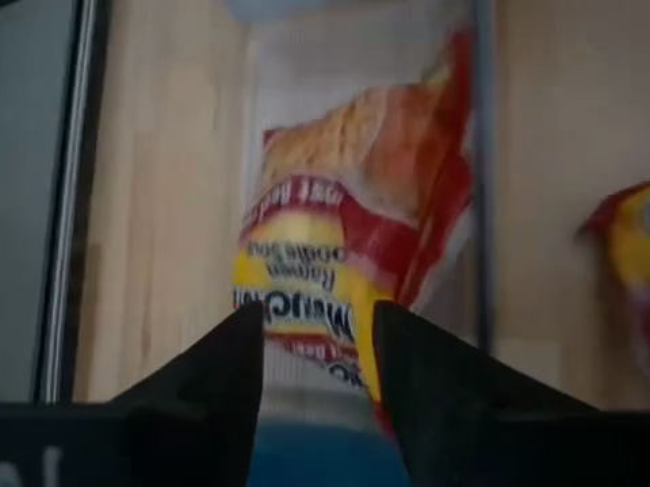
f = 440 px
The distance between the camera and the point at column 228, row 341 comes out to 3 in.
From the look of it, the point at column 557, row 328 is 7 in from the camera.
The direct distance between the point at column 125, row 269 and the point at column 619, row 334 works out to 10 in.
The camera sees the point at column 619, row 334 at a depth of 7 in.
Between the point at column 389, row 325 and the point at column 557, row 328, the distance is 5 in.
